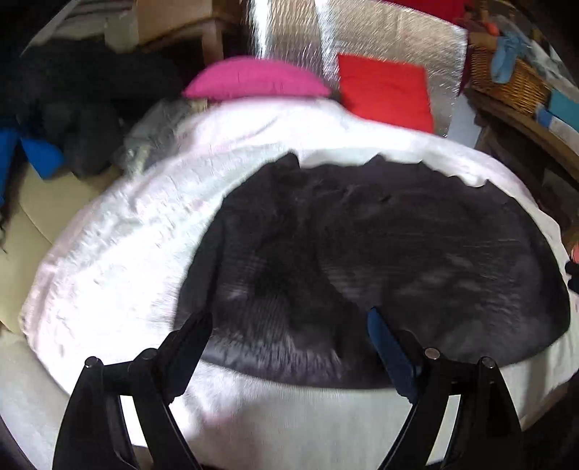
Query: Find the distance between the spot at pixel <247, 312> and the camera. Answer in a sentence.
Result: The z-distance from the camera to the spot at pixel <247, 312> is 13.8 cm.
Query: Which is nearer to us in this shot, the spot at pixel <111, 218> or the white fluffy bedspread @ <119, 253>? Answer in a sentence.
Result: Weighing the spot at pixel <111, 218> against the white fluffy bedspread @ <119, 253> for camera distance, the nearer is the white fluffy bedspread @ <119, 253>.
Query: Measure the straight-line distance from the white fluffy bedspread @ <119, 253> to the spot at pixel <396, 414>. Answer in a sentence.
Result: A string stretched from the white fluffy bedspread @ <119, 253> to the spot at pixel <396, 414> would measure 37.5 cm.
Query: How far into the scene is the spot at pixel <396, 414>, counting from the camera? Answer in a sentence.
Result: In this image, the depth of the spot at pixel <396, 414> is roughly 13.0 cm.
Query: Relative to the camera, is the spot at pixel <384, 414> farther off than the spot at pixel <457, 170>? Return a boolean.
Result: false
